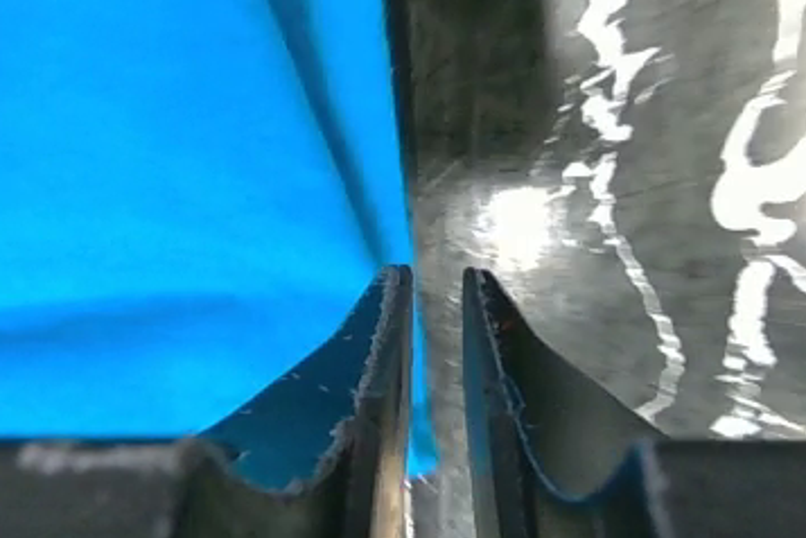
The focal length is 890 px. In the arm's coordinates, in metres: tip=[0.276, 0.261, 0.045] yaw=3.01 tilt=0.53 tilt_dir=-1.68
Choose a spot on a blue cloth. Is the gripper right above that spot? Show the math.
Blue cloth: at (57, 157)
Where the gripper would land: (439, 214)
Error right in the picture ≈ -0.070 m
Error up in the picture ≈ 0.018 m
Picture right, in the arm's axes = (cos(yaw), sin(yaw)) = (cos(3.01), sin(3.01)) = (-0.991, 0.131)
Picture up, in the arm's axes = (-sin(yaw), cos(yaw)) = (-0.131, -0.991)
Move = error right × picture right + error up × picture up = -0.070 × (-0.991, 0.131) + 0.018 × (-0.131, -0.991) = (0.067, -0.027) m
Target = tip + move = (0.276, 0.261) + (0.067, -0.027) = (0.343, 0.234) m
Distance to move = √(0.067² + (-0.027)²) = 0.072 m
Lined up (within 0.02 m)? 0.072 ≥ 0.02, so no
